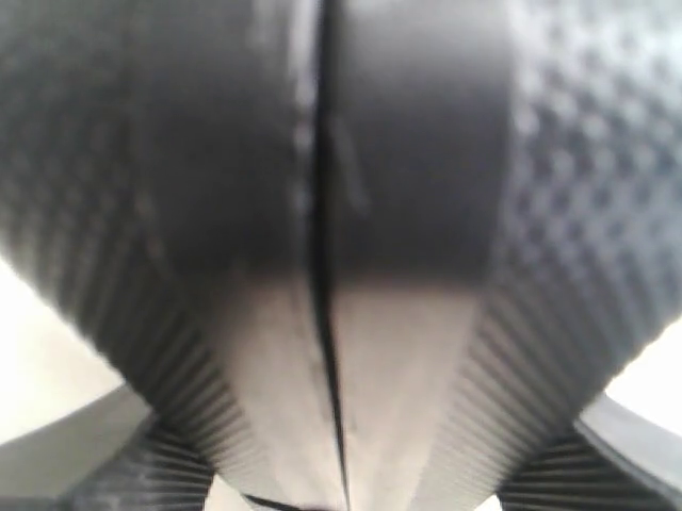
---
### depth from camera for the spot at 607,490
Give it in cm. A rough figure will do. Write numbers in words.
Seven centimetres

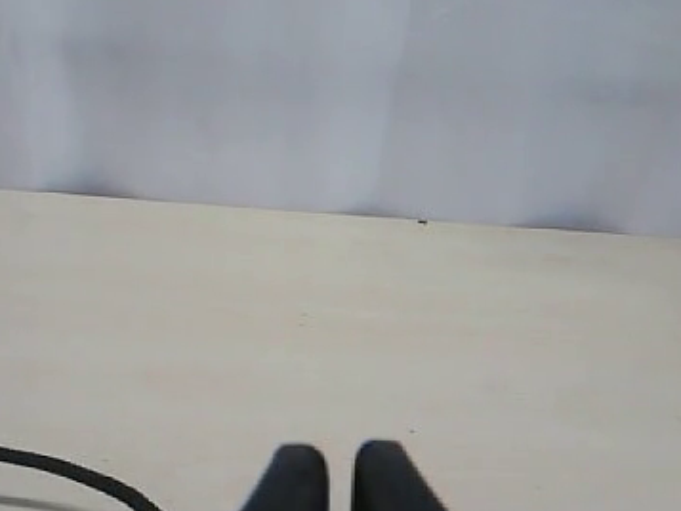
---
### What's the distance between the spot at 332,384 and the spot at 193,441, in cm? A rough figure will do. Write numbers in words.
Nine centimetres

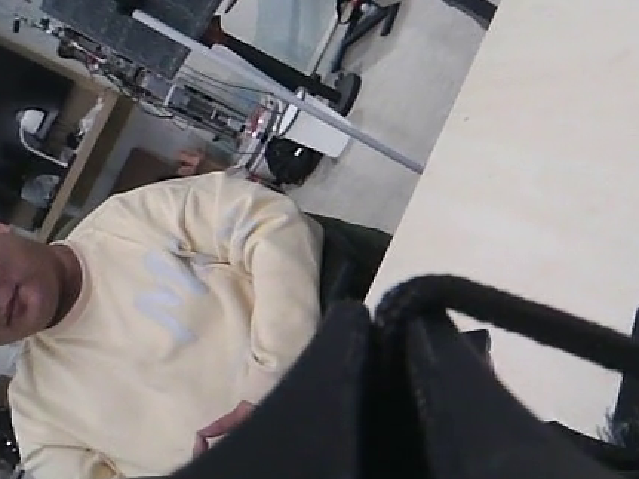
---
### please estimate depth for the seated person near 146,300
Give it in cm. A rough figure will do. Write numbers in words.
One hundred twenty-five centimetres

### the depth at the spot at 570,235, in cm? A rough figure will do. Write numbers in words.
Fifty-one centimetres

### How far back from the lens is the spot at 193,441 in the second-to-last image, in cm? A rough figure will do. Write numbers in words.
Forty-six centimetres

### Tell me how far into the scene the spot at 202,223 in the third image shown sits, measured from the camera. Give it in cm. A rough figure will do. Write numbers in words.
One hundred twenty-eight centimetres

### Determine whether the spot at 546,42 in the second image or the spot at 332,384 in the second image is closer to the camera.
The spot at 332,384 in the second image

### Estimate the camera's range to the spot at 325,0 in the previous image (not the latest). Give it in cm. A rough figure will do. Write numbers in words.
Sixty-five centimetres

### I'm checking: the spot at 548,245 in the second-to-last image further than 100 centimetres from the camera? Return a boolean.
False

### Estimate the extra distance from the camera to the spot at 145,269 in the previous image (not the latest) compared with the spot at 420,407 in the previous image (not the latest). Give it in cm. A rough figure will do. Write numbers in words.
Eleven centimetres

